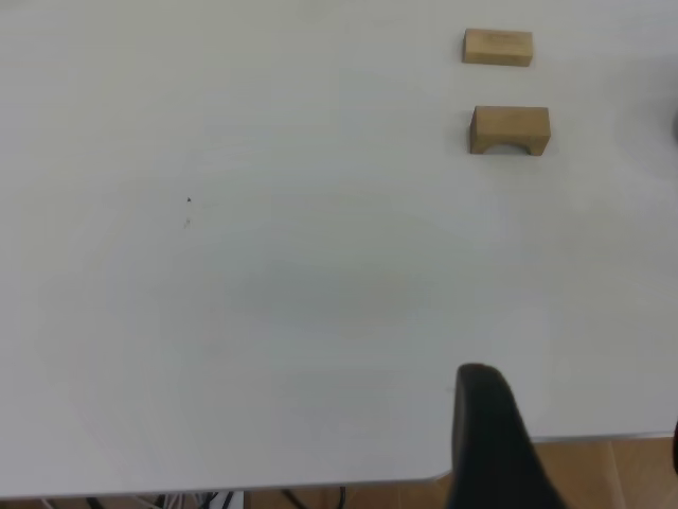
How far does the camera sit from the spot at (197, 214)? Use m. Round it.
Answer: That's 0.54m.
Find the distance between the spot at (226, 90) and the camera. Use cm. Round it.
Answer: It's about 59cm away.
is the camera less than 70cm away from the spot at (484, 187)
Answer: yep
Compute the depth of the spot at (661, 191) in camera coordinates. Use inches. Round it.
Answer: It's 21in away.
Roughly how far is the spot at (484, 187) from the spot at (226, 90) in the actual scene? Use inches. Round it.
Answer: I'd say 10in.
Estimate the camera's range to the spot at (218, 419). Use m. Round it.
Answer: The spot at (218, 419) sits about 0.47m away.
